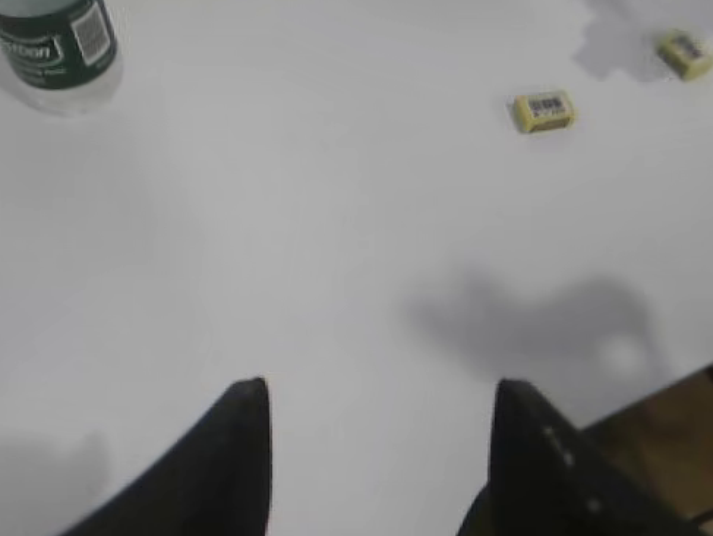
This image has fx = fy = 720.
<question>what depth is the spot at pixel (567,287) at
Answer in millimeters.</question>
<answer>around 383 millimeters</answer>
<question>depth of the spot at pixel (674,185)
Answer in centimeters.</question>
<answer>around 41.8 centimeters</answer>
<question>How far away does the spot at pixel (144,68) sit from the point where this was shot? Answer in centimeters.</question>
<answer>around 43.2 centimeters</answer>
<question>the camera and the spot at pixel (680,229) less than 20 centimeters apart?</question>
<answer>no</answer>
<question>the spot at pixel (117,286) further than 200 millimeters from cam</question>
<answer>yes</answer>
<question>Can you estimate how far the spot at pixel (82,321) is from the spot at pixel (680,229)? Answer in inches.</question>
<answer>around 12.7 inches</answer>
